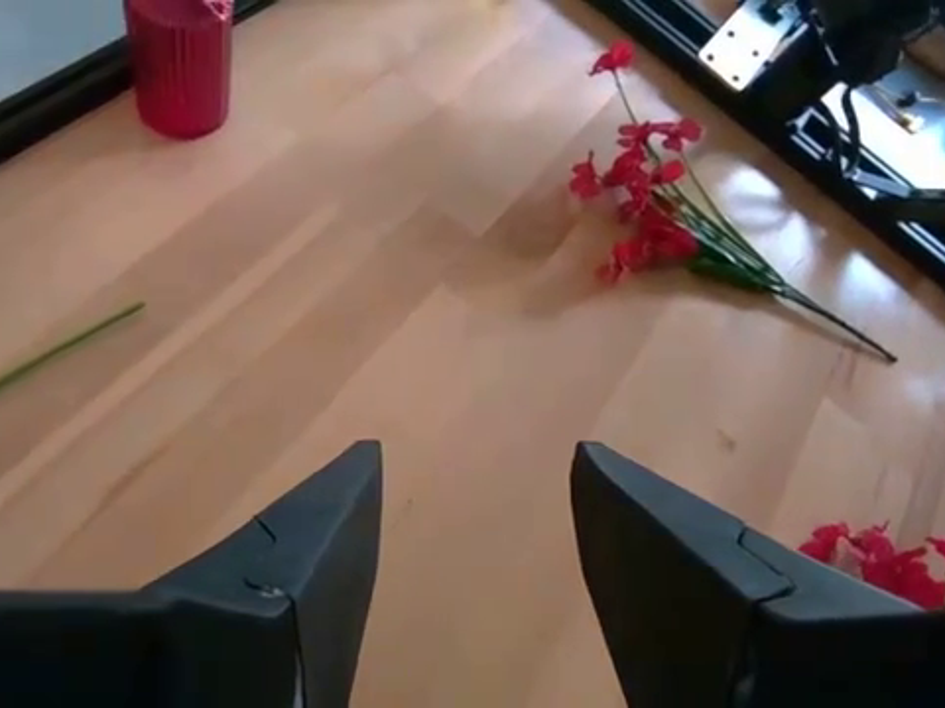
After spinning the image a half circle, would the red vase lie right or left of centre?
right

Were the red vase dragged directly toward the gripper, would it drift right or left in this view?
right

